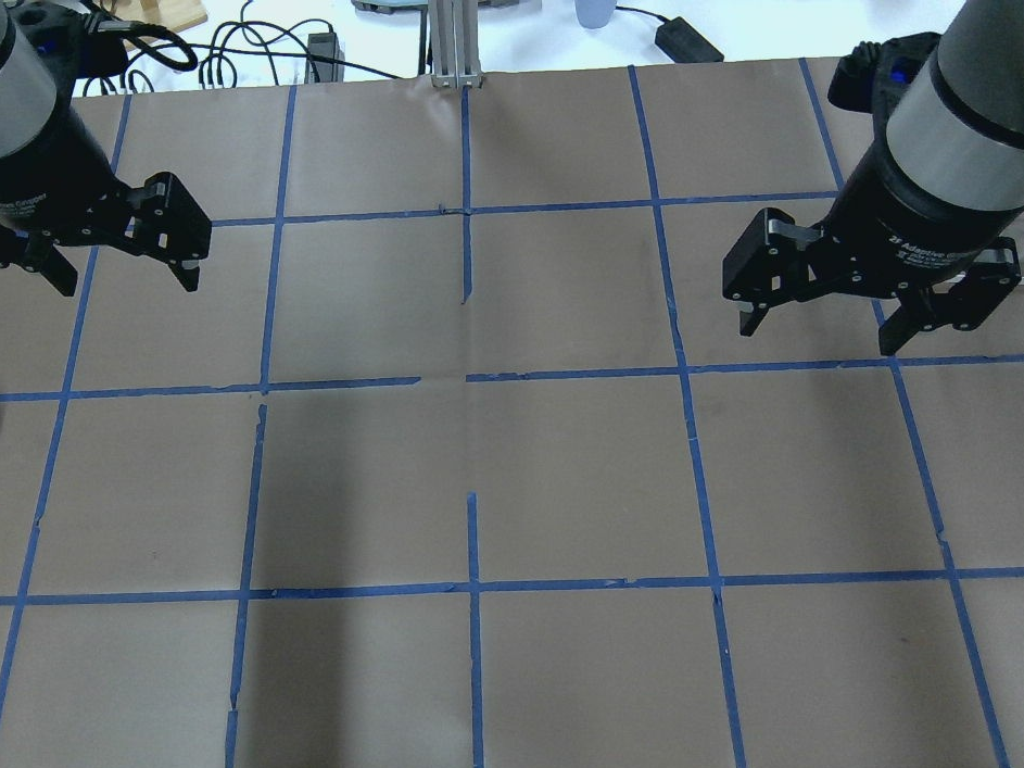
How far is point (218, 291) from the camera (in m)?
0.953
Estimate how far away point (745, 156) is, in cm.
99.2
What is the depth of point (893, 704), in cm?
72.0
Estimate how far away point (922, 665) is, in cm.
73.6
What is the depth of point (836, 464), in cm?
82.1
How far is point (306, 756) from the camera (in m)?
0.726
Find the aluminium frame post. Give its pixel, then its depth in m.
(454, 24), 0.970 m
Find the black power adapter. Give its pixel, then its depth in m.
(325, 61), 1.186 m
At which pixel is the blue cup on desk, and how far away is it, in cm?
(591, 13), 118.8 cm
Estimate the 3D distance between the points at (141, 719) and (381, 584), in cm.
26.6
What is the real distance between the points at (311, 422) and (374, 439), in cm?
7.7
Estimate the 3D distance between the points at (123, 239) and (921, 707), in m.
0.800
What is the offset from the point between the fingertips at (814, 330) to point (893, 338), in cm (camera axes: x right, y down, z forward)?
4.1, 0.7, -2.0
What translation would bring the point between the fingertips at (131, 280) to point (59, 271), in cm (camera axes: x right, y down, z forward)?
-4.5, -0.5, -1.7
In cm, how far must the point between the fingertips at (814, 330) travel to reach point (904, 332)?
5.3
